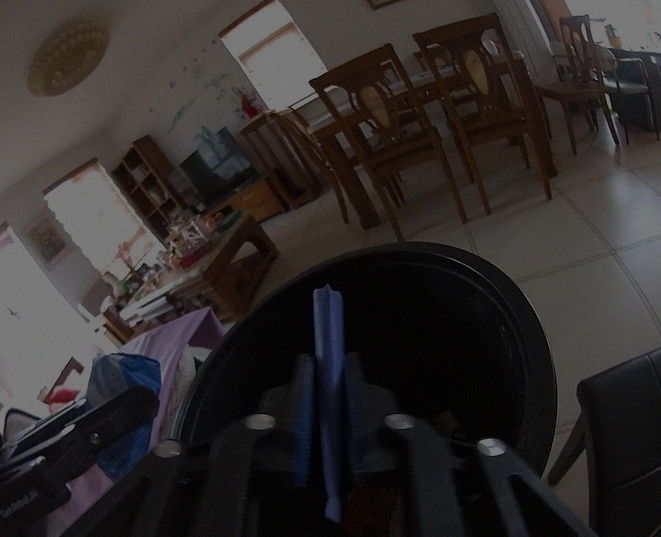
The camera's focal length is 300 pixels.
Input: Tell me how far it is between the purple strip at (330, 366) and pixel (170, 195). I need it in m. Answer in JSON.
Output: {"result_m": 4.4}
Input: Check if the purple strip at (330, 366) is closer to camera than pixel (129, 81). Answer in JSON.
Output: {"result": true}
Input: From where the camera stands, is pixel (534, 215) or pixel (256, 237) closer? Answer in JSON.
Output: {"result": "pixel (534, 215)"}
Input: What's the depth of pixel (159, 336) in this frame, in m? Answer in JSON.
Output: {"result_m": 0.4}
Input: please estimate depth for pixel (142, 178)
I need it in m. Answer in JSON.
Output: {"result_m": 3.6}
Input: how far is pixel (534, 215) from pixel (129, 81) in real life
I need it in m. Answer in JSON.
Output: {"result_m": 4.7}
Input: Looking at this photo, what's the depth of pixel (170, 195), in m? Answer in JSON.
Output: {"result_m": 3.7}
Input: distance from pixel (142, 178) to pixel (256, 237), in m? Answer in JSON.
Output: {"result_m": 2.7}
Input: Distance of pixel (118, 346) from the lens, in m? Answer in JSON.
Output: {"result_m": 2.7}
